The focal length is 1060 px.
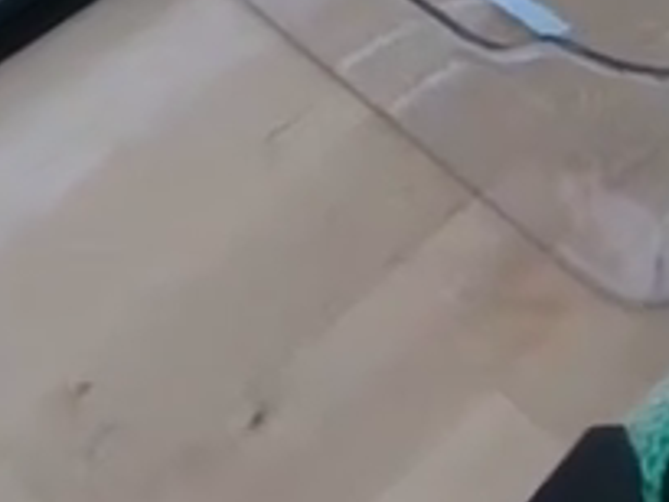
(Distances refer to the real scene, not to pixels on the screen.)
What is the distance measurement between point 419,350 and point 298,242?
0.173 feet

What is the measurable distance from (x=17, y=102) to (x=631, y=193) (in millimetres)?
202

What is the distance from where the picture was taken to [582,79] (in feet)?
1.073

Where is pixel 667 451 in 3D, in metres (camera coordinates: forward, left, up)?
(0.094, -0.031, -0.019)

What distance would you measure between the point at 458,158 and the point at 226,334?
0.086m

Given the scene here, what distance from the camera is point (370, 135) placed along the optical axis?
1.092ft

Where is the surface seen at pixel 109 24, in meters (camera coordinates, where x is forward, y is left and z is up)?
(0.384, 0.074, 0.077)

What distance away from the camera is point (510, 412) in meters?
0.271

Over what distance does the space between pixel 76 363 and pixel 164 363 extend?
0.025 metres

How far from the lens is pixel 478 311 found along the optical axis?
29.0 centimetres

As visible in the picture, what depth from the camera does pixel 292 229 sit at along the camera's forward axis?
320 mm

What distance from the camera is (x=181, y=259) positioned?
0.322m

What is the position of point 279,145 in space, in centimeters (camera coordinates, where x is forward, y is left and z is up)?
(33.8, 1.5, 3.3)

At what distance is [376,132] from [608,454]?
0.808 ft

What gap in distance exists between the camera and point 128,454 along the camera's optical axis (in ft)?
0.955

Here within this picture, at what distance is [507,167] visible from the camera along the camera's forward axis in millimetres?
314

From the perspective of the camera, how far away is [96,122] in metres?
0.360

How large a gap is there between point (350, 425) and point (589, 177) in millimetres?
101
